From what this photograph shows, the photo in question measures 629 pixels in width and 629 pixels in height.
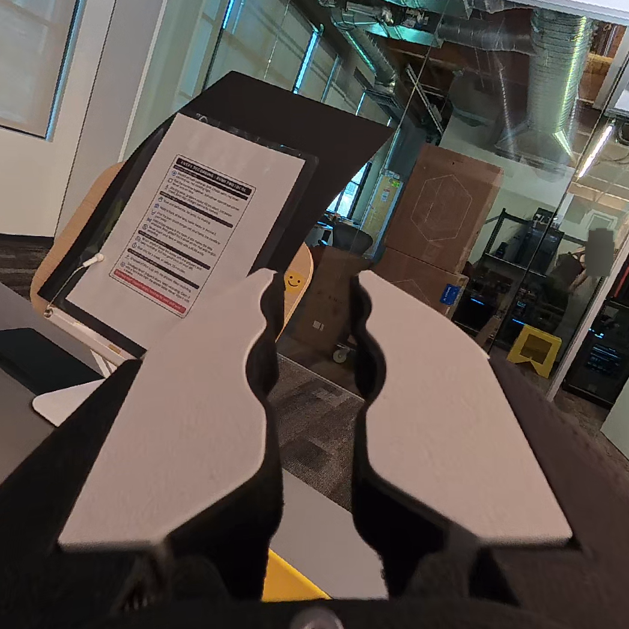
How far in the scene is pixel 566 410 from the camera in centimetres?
470.9

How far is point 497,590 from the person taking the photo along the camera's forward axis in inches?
2.39

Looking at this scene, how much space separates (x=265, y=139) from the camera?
58.5 cm

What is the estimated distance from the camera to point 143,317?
58.0 centimetres

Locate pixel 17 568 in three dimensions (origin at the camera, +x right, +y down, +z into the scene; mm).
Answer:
(-37, 31, 62)

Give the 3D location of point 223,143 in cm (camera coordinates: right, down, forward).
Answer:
(-11.2, -21.4, 60.1)

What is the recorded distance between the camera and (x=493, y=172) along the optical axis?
2.957 m

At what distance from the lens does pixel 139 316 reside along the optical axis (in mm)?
582

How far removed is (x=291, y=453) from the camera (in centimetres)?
216.8

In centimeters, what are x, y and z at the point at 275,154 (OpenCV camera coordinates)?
(-4.5, -19.2, 57.7)

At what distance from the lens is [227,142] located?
60.0cm

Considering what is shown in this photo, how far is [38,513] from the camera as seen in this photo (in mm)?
68
